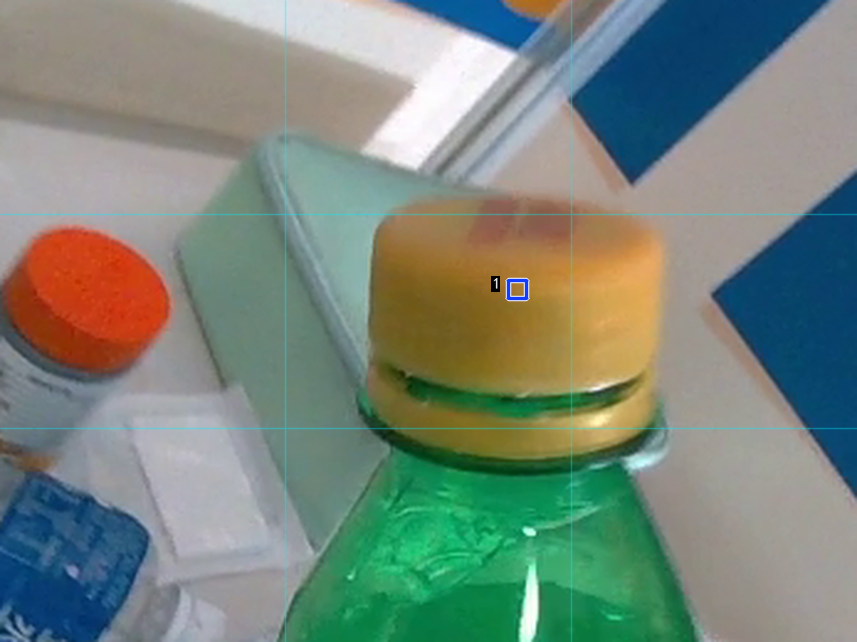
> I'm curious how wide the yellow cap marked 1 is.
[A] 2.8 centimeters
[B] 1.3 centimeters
A
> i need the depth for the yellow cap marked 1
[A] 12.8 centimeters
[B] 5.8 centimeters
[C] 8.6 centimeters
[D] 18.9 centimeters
C
